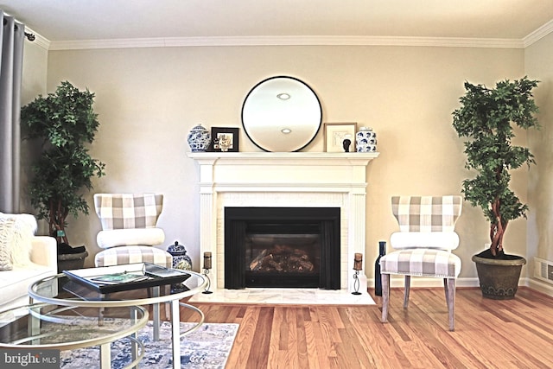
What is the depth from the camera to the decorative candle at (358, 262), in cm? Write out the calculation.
Edge pixels: (358, 252), (357, 270)
Physical size across the view ~ 16.2 cm
Size in pixels = sqrt((358 - 357)**2 + (270 - 252)**2) = 18 px
Focal length ~ 480 px
Distance = focal length * physical size / size in pixels = 480 * 16.2 / 18 = 432.0 cm
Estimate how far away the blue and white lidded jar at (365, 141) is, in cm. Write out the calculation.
Edge pixels: (366, 127), (366, 152)
Physical size across the view ~ 23.7 cm
Size in pixels = 152 - 127 = 25 px
Distance = focal length * physical size / size in pixels = 480 * 23.7 / 25 = 455.0 cm
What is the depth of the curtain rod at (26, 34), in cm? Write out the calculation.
Edge pixels: (2, 19), (35, 36)
Physical size across the view ~ 34.1 cm
Size in pixels = sqrt((35 - 2)**2 + (36 - 19)**2) = 37 px
Distance = focal length * physical size / size in pixels = 480 * 34.1 / 37 = 442.4 cm
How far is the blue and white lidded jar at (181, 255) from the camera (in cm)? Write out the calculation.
Edge pixels: (176, 240), (186, 270)
Physical size across the view ~ 28.7 cm
Size in pixels = sqrt((186 - 176)**2 + (270 - 240)**2) = 32 px
Distance = focal length * physical size / size in pixels = 480 * 28.7 / 32 = 430.5 cm
